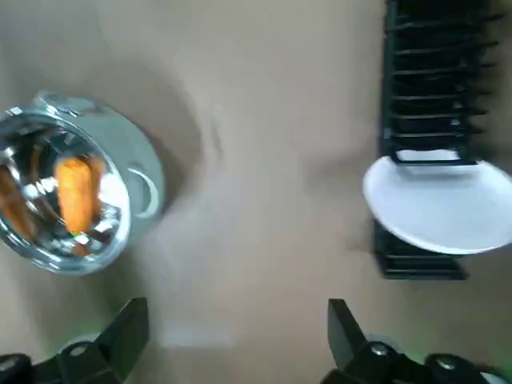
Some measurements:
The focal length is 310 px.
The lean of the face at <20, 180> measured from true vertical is 39°.
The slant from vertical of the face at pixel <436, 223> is 14°.
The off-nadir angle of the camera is 20°.
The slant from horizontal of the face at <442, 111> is 9°.
